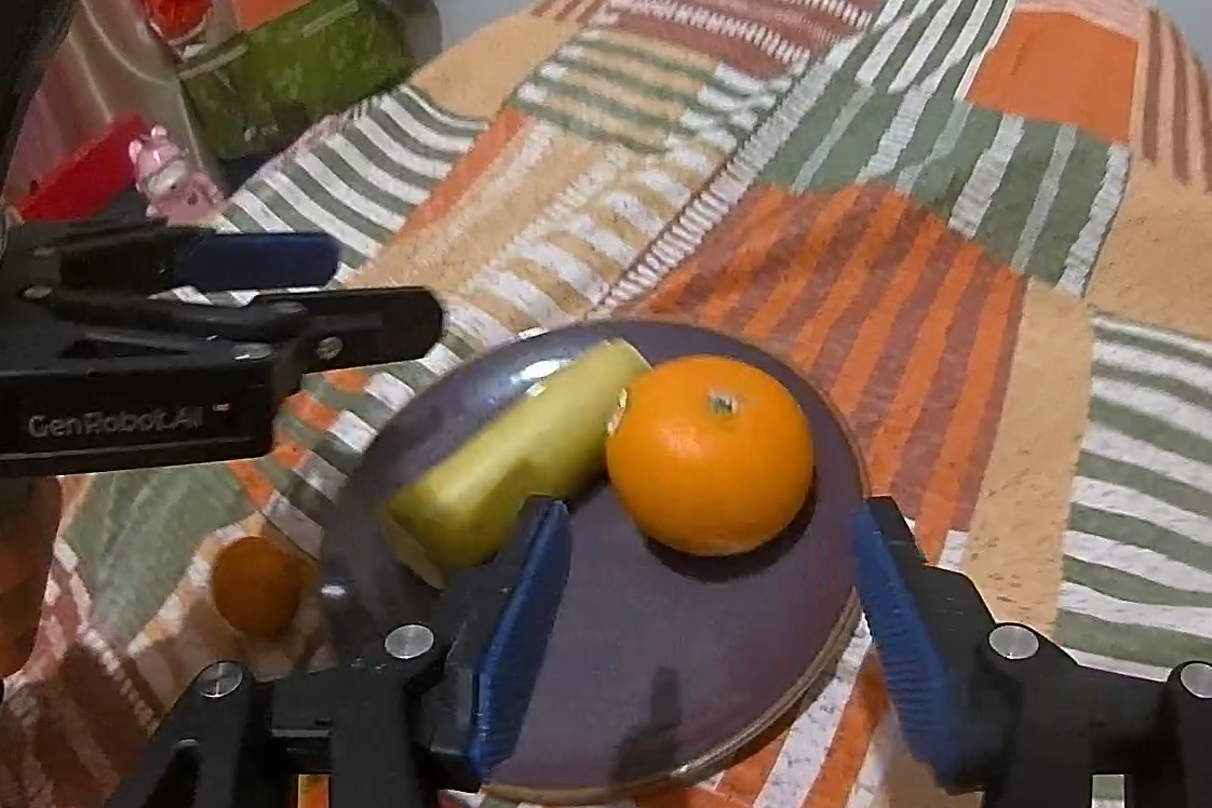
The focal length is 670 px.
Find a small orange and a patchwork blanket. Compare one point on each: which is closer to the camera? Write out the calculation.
Small orange: at (710, 453), depth ≈ 19.1 cm
Patchwork blanket: at (973, 189), depth ≈ 32.6 cm
Depths: 19.1 < 32.6
Closer to the camera: small orange
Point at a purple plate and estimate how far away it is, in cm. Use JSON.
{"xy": [673, 662], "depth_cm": 18.3}
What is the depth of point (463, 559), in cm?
20.1
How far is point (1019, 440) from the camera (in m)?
0.224
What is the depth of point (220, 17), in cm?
101.6
